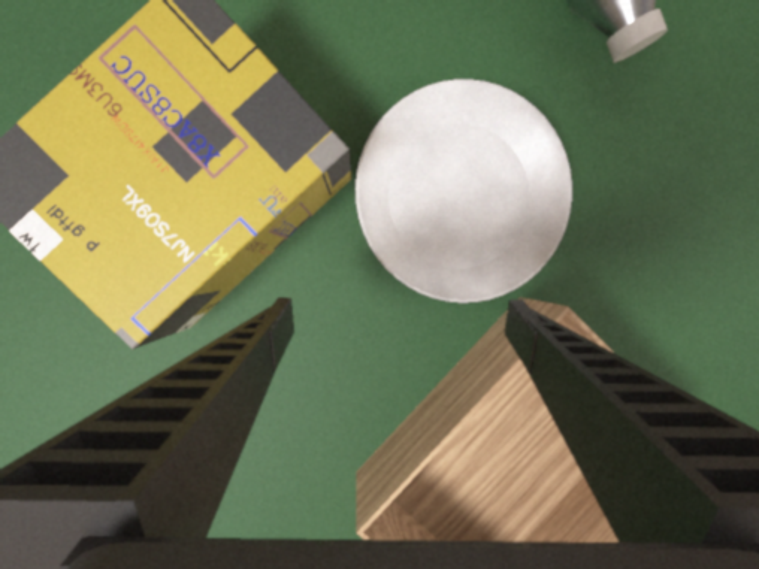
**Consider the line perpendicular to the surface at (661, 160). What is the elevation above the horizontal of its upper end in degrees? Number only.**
90

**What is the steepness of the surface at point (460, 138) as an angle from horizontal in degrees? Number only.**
0

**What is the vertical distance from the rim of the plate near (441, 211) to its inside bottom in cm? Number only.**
1.5

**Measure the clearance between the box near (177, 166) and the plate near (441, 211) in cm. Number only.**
0.4

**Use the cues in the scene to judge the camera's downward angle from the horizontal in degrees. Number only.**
85

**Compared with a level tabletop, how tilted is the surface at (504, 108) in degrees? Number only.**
35

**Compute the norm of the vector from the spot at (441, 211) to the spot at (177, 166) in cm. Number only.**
16.4

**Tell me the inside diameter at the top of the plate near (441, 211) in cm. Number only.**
14.4

